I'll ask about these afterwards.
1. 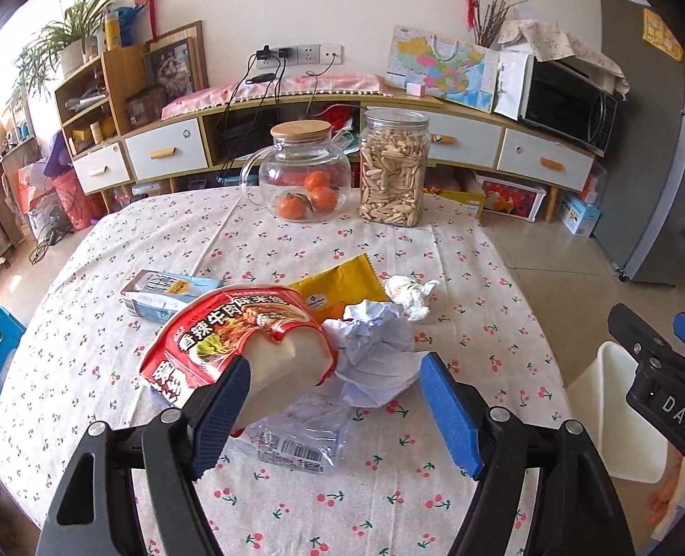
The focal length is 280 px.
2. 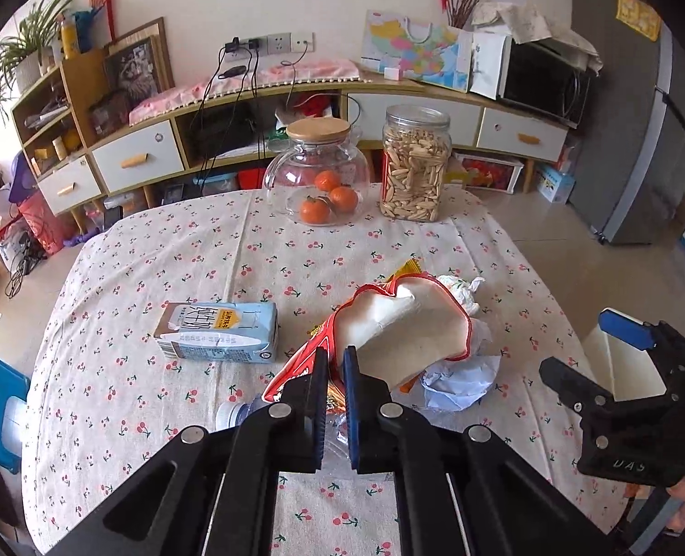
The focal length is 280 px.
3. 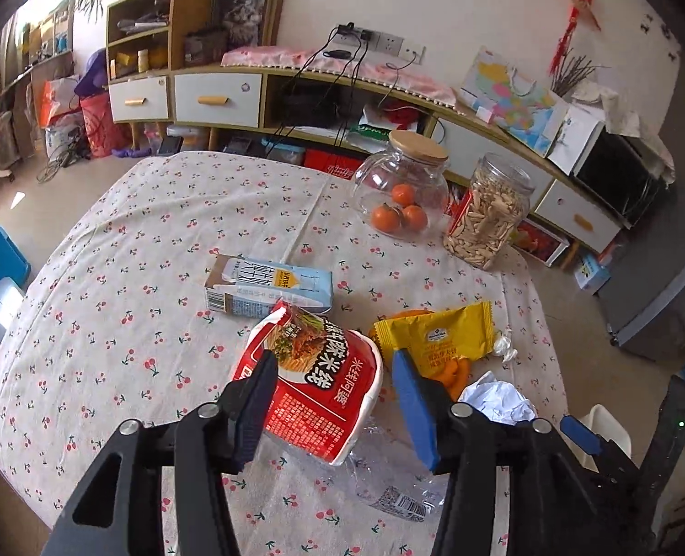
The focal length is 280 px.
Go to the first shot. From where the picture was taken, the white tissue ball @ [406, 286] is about 0.271m away.
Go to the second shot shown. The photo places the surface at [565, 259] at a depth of 0.808m.
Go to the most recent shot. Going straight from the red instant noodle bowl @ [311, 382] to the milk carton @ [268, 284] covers 0.121m.
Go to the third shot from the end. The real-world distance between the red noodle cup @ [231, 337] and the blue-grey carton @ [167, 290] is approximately 0.151m.
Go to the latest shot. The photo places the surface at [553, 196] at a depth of 0.792m.
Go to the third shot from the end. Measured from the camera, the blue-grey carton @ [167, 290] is 0.252m away.
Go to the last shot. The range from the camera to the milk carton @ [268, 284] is 0.255m.
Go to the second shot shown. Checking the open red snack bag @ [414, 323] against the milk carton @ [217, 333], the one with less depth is the open red snack bag.
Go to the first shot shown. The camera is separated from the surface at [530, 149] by 0.777m.
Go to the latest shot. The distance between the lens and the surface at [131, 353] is 0.208m.
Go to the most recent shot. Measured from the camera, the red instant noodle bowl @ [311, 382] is 0.160m away.
